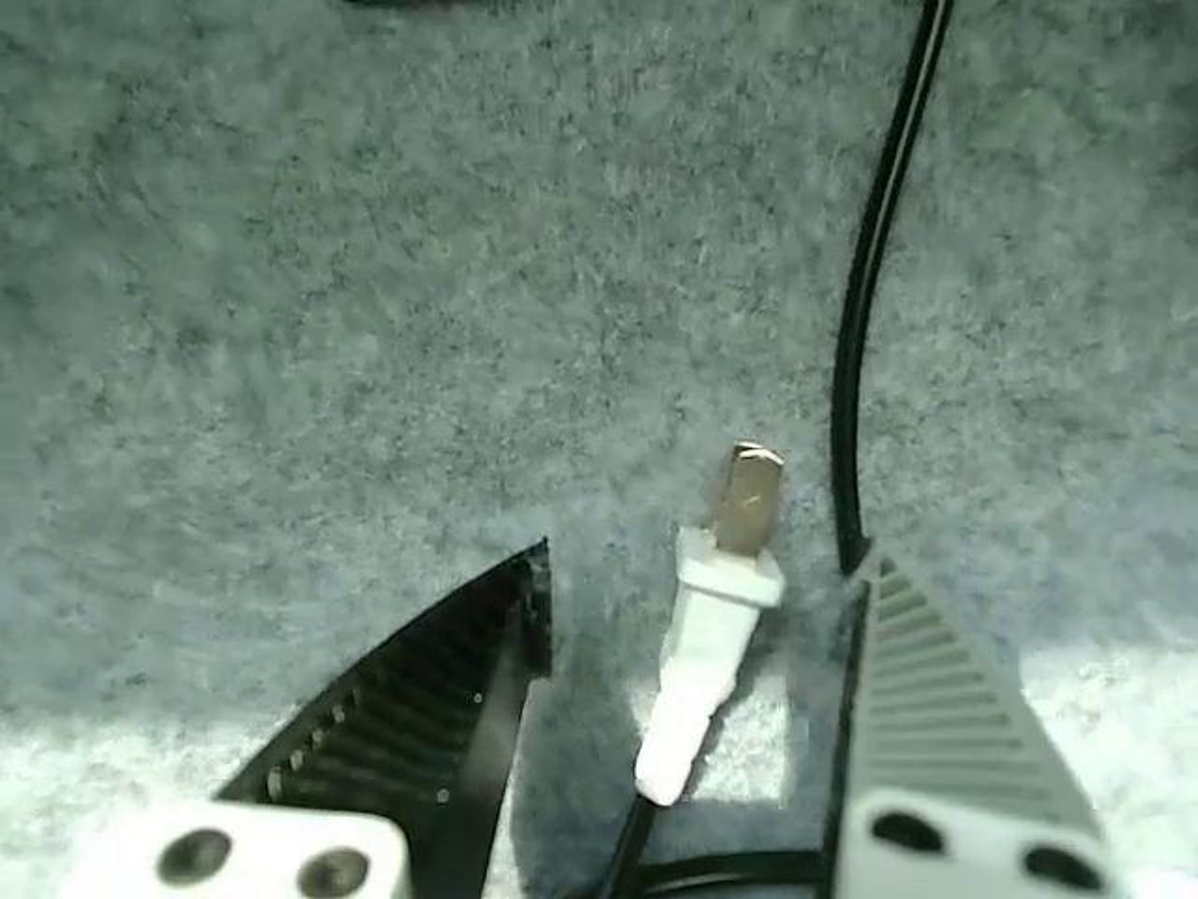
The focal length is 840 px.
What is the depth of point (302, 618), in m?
0.132
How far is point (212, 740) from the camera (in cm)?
13.4
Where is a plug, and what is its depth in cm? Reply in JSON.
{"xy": [730, 579], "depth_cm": 12.7}
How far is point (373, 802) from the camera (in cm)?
8.2
